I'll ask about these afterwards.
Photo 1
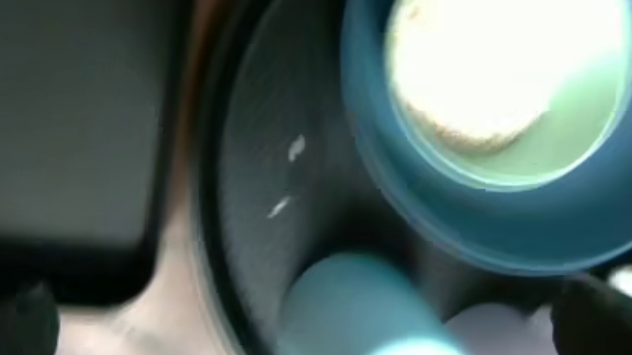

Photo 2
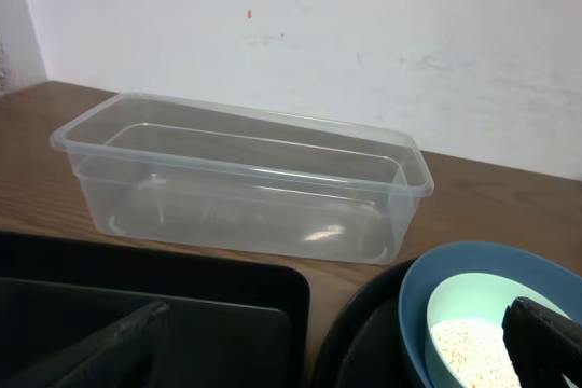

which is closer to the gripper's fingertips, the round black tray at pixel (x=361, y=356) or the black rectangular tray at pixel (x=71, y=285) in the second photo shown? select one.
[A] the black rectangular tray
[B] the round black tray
B

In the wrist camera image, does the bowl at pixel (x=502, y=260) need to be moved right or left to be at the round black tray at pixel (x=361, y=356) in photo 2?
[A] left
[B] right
A

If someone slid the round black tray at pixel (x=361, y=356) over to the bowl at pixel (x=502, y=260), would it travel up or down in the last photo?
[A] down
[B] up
B

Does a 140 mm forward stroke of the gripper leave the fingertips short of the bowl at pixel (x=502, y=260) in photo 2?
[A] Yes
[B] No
A

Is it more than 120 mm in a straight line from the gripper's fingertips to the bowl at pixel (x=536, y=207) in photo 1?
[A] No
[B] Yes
B

